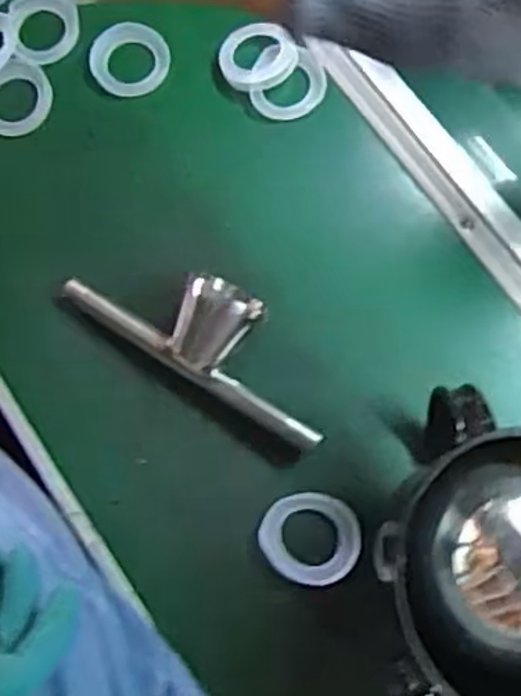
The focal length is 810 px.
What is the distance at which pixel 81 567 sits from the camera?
1.745ft

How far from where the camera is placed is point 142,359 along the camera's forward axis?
56.8 centimetres

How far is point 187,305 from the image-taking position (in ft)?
1.777

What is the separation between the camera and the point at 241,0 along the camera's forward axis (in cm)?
33.1

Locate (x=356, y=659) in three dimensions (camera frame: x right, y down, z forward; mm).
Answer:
(58, 187, 522)

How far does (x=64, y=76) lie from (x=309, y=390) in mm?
298

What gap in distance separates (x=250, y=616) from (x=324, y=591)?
0.165 feet

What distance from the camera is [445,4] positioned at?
0.975 ft

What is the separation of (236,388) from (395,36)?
0.921 feet

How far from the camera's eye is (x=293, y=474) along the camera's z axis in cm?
55.4

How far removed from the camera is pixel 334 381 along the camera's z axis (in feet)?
1.860

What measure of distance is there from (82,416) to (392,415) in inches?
8.33

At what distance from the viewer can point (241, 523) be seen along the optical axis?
0.548 m

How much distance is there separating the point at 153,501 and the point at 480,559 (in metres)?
0.230

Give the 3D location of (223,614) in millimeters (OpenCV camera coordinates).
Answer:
(-24, 167, 542)

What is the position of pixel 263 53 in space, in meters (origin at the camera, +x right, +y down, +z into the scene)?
(0.003, -0.224, 0.593)

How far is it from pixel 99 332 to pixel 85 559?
149 mm

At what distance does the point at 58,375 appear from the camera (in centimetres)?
56.5
